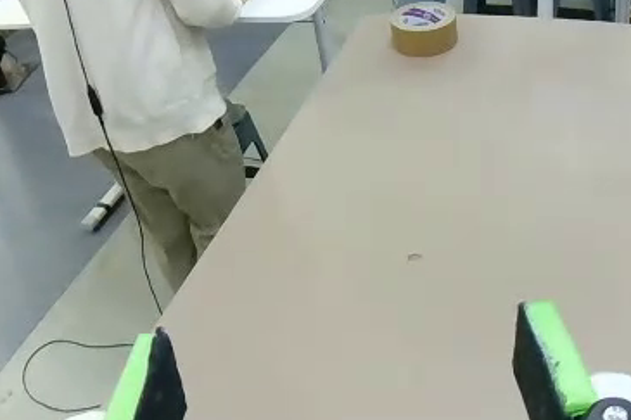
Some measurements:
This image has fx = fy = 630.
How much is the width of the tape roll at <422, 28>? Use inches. 4.2 in.
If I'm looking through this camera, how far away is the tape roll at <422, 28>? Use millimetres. 967 mm.
